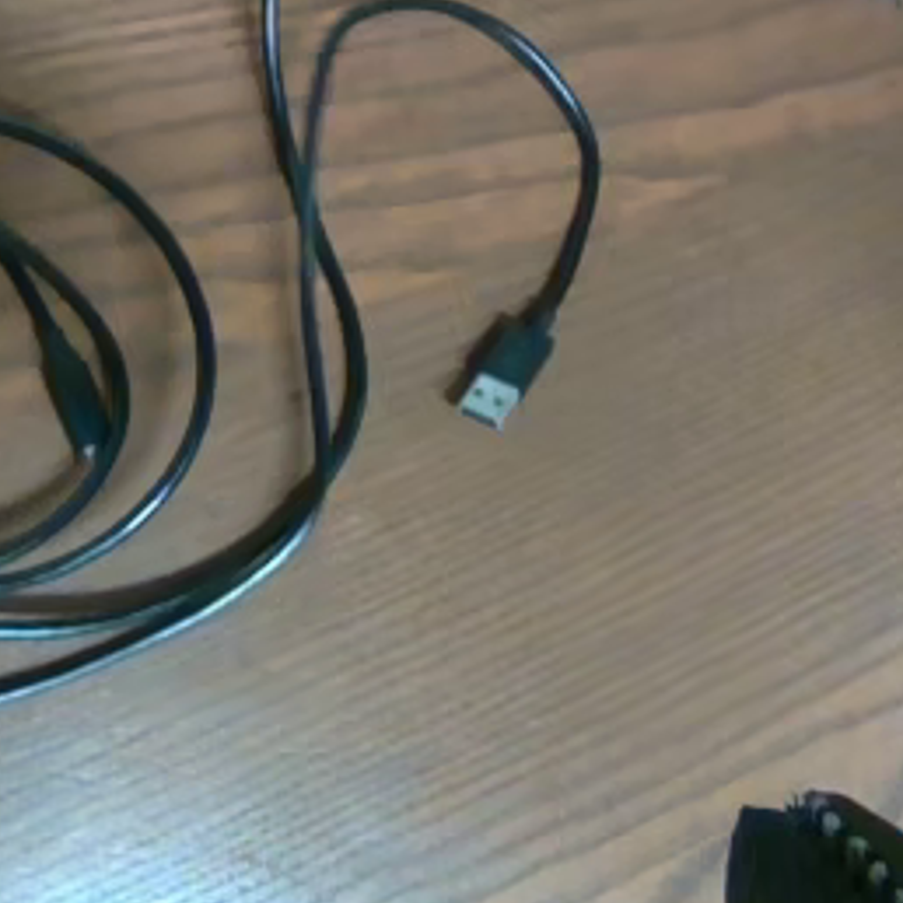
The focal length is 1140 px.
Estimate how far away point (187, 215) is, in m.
0.30
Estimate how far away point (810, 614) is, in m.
0.35
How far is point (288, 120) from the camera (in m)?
0.32
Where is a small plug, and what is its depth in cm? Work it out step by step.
Location: (519, 341)
Edges: (469, 418), (533, 322)
Size in pixels = sqrt((533 - 469)^2 + (418 - 322)^2) = 115 px
Actual size: about 3.3 cm
Distance from the camera = focal length * actual size / size in pixels = 1140 * 3.3 / 115 = 32.7 cm
